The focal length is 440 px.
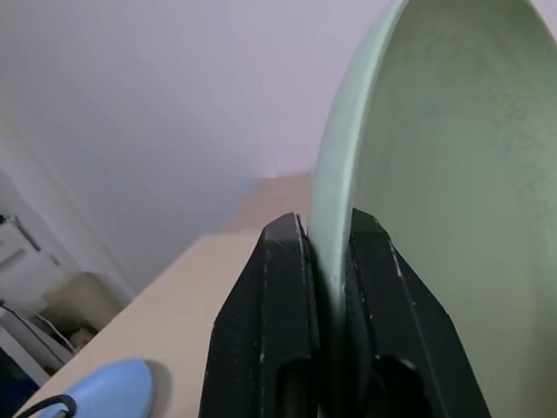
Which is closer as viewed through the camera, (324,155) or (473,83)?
(324,155)

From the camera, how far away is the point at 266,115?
831 millimetres

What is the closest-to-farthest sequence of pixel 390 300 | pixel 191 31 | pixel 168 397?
pixel 390 300, pixel 168 397, pixel 191 31

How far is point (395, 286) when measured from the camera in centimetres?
6.6

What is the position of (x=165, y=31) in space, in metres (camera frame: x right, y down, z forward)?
(-0.220, -0.345, 0.835)

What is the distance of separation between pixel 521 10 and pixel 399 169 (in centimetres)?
7.3

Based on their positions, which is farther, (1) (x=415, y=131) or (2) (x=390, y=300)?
(1) (x=415, y=131)

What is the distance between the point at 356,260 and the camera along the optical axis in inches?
2.76

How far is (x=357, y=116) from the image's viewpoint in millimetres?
76

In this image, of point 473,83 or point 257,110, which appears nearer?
point 473,83

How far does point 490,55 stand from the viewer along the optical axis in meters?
0.15

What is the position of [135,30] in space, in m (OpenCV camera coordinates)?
(-0.291, -0.362, 0.870)

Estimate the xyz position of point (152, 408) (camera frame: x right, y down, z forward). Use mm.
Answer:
(-137, 217, 480)

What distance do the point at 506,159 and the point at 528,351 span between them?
2.94 inches

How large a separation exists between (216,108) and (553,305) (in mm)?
780

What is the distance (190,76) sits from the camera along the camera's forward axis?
866 millimetres

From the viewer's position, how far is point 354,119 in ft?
0.25

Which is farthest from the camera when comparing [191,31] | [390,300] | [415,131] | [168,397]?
[191,31]

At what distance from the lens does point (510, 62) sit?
6.31 inches

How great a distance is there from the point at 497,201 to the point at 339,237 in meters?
0.12

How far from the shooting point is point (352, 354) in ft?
0.21

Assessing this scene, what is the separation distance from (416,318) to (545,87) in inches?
5.94

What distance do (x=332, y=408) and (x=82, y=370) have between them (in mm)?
689
